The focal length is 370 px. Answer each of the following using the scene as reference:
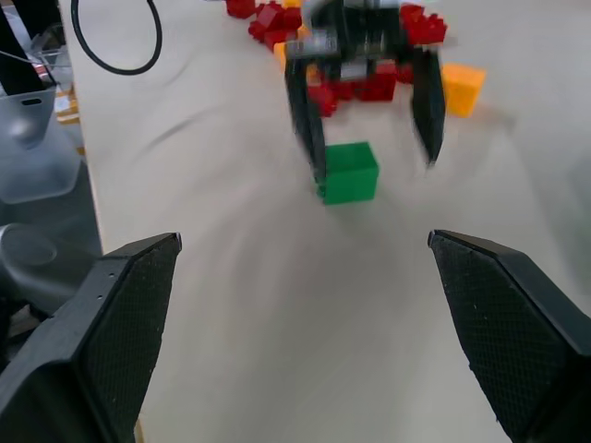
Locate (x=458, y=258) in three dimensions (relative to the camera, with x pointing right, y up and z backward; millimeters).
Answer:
(41, -10, -89)

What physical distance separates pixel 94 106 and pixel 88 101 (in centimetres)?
1.2

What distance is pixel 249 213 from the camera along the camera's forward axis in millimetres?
261

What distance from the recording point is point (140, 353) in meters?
0.073

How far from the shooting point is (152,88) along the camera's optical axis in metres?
0.376

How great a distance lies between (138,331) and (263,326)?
13.9 centimetres

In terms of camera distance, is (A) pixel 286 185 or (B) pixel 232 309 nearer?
(B) pixel 232 309

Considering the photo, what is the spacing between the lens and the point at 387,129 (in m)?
0.318

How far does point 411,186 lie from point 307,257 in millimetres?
99

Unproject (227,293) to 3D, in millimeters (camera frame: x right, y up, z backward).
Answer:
(-38, -45, -220)

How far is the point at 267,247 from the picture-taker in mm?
241

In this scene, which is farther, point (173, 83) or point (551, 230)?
point (173, 83)

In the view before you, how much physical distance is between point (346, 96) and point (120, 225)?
23.0 cm

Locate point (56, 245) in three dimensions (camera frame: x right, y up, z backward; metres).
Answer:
(-0.281, -0.032, -0.433)

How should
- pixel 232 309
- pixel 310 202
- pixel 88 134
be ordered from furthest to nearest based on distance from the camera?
pixel 88 134, pixel 310 202, pixel 232 309

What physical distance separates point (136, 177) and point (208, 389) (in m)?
0.182

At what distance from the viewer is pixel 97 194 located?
27.9cm

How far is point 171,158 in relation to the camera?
0.305 metres

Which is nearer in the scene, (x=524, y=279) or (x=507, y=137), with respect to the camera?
(x=524, y=279)

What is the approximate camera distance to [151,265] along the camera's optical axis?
8.3 centimetres

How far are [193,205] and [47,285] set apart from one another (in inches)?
9.96

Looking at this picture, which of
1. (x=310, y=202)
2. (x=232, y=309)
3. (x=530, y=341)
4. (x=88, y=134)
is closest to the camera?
(x=530, y=341)

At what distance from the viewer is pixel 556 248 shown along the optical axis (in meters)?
0.230
